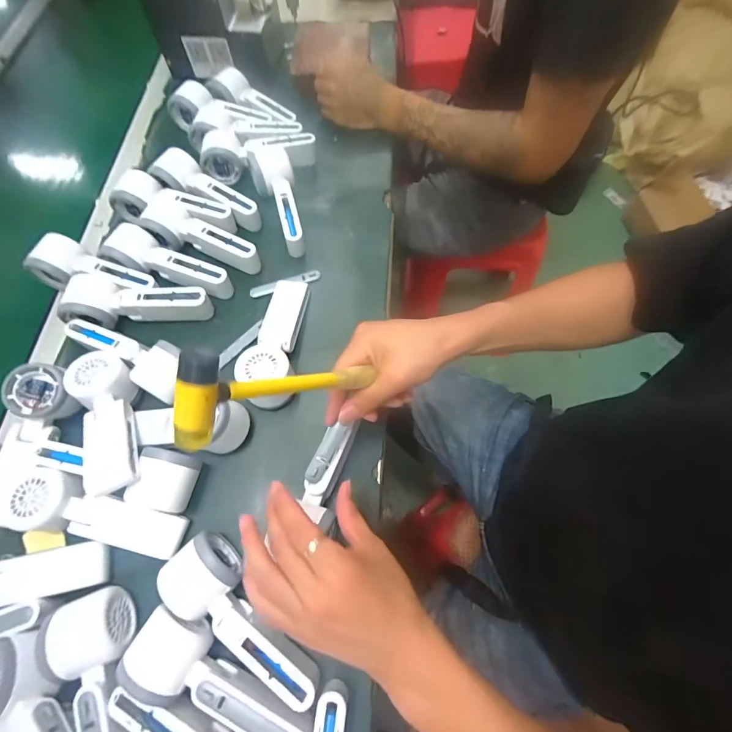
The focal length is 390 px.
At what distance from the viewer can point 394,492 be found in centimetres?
106.4

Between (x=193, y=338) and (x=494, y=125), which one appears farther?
(x=494, y=125)

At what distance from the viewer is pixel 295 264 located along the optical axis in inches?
20.64

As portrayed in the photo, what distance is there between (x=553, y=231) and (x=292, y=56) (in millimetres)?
1286

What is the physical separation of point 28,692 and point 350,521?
29.1cm

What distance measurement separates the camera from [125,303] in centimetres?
46.3

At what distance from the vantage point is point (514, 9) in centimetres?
57.0

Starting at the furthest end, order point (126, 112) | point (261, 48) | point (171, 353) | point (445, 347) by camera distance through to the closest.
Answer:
point (126, 112), point (261, 48), point (171, 353), point (445, 347)

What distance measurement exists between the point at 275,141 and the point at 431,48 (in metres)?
1.08

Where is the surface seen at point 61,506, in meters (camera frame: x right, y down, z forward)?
(-0.293, 0.135, 0.373)

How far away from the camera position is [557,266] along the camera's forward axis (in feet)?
5.37

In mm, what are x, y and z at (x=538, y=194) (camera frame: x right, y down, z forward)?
(331, -329, 744)

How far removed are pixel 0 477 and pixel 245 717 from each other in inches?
13.16

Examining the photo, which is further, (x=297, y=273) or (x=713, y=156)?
(x=713, y=156)

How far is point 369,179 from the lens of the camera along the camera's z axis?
0.58m

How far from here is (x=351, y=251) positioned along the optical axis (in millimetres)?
547

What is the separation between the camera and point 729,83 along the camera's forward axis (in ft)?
4.13

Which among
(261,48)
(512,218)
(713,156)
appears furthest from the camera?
(713,156)

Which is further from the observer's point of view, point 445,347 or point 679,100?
point 679,100

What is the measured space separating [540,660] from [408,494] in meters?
0.61

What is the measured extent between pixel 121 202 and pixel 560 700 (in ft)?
2.71

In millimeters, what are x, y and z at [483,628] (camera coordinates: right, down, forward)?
(147, 329, 486)

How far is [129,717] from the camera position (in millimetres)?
313
